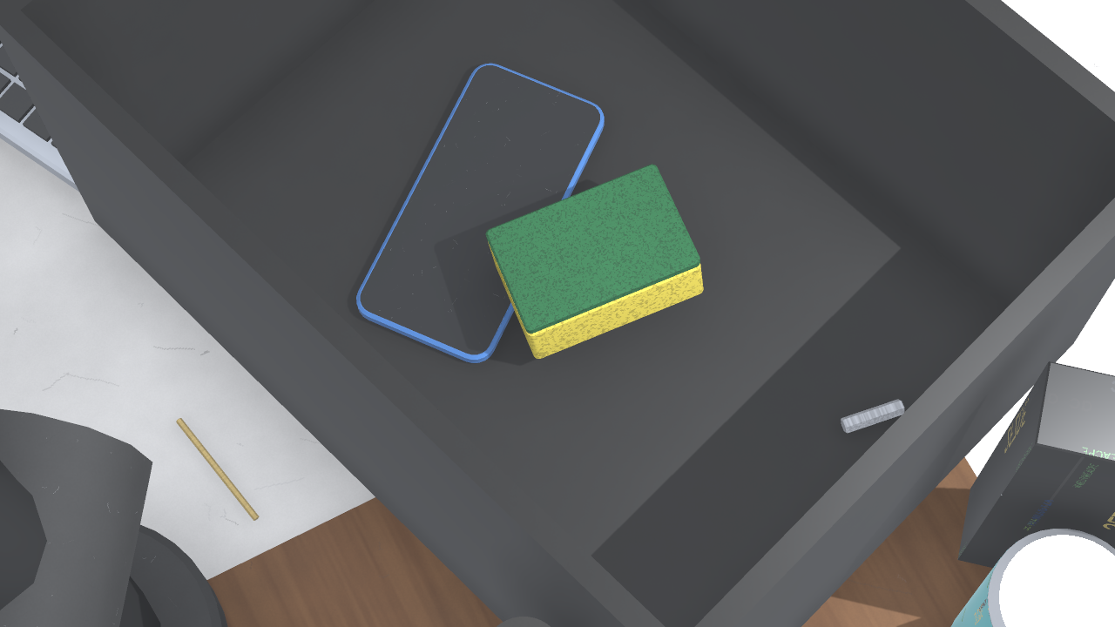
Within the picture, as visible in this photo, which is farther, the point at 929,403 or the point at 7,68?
the point at 7,68

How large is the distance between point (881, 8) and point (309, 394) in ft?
1.015

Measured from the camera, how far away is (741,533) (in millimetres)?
1030

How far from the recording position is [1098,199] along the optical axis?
36.32 inches

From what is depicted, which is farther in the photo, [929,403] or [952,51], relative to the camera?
[952,51]

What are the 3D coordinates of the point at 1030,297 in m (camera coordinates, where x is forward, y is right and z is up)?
(0.840, 0.186, 0.006)

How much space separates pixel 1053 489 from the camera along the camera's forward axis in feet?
2.953

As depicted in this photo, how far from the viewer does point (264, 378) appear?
103.8cm

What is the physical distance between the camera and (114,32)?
95.9 cm

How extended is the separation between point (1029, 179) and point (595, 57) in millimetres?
264

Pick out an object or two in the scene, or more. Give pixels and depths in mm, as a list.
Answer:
- phone (468, 193): 1086 mm

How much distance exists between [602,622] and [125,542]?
0.627ft

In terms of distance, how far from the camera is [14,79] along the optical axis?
3.645 feet

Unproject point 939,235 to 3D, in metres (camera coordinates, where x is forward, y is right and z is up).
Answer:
(1.069, 0.191, 0.039)

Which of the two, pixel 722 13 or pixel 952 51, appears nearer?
pixel 952 51

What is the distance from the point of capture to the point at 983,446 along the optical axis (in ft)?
3.447

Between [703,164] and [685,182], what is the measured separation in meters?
0.014

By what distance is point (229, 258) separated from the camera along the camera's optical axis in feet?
2.855
